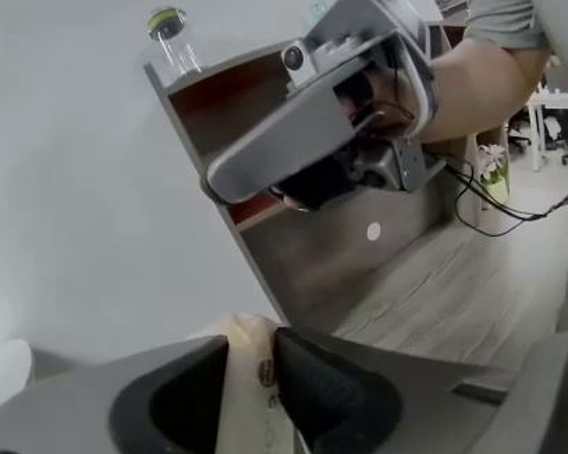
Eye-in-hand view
Let me know whether point x=332, y=215 is farther from the camera than 240 mm.
1: Yes
2: No
Answer: 1
Which is the far one, point x=283, y=92 or point x=231, y=227?
1: point x=283, y=92
2: point x=231, y=227
Answer: 1
camera to point x=286, y=227 distance pls
1: 794 mm
2: 450 mm
3: 1401 mm
4: 255 mm
Answer: 2
Say the depth of point x=89, y=230.
1: 656 mm
2: 306 mm
Answer: 2
What's the camera depth reading for point x=270, y=220?
1: 1790 mm
2: 432 mm
3: 879 mm
4: 212 mm
Answer: 2
